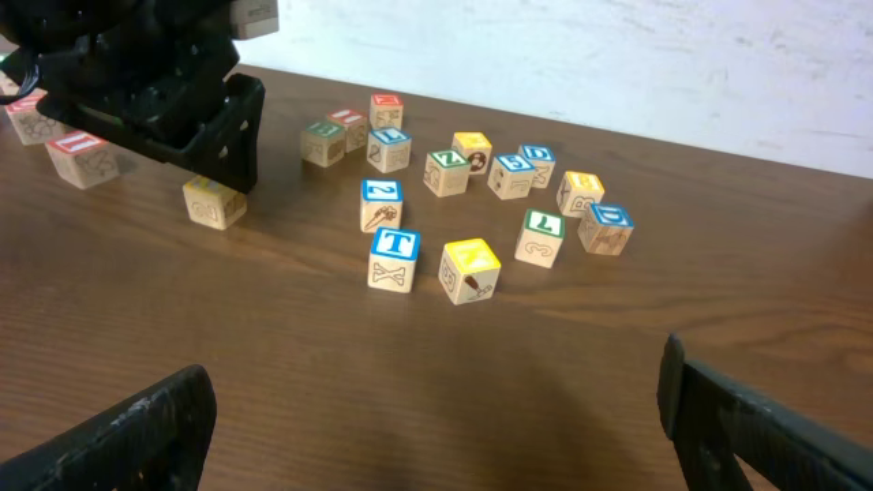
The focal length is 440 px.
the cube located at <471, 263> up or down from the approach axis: Down.
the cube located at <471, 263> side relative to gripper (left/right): Right.
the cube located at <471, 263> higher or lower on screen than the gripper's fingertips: Higher.
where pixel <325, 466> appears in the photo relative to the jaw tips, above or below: Below.
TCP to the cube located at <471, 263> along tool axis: 0.18 meters.
